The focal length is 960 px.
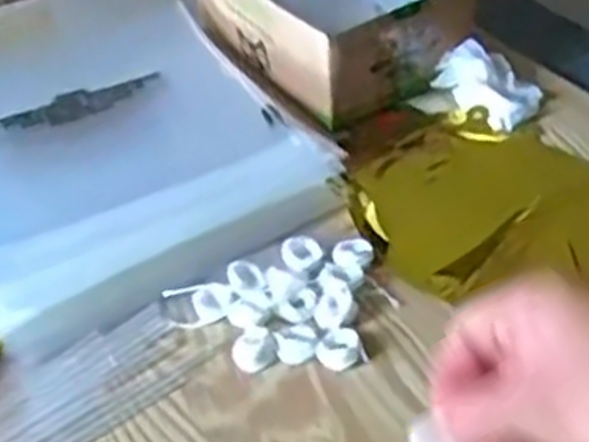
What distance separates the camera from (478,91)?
2.041 ft

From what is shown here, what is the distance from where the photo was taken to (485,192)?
0.568 m

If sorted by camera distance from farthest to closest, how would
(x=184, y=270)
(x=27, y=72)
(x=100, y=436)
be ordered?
(x=27, y=72) → (x=184, y=270) → (x=100, y=436)

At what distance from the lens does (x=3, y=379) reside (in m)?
0.486

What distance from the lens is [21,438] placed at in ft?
1.512

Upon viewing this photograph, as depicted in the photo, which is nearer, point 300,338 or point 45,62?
point 300,338

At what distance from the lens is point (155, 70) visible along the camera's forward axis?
661 mm

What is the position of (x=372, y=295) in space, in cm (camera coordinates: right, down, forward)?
(4.1, 3.9, 50.6)

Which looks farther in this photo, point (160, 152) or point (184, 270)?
point (160, 152)

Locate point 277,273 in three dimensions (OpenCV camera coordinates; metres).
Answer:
(-0.009, 0.028, 0.517)

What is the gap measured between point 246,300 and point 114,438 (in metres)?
0.097

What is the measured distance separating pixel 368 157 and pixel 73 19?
26.7 centimetres

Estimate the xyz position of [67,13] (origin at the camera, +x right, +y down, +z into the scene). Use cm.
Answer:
(-16.9, -15.5, 73.2)

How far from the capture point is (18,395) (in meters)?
0.479

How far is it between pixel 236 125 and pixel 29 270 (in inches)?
6.15

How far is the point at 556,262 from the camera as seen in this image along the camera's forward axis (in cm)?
51.7

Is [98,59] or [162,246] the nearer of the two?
[162,246]

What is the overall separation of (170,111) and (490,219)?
0.218 meters

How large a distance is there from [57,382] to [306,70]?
25.4 cm

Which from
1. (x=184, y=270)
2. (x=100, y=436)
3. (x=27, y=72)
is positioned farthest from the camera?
(x=27, y=72)

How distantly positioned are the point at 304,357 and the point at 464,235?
0.129 m

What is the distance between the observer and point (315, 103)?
2.034ft

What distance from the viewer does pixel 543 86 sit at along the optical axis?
0.639 meters
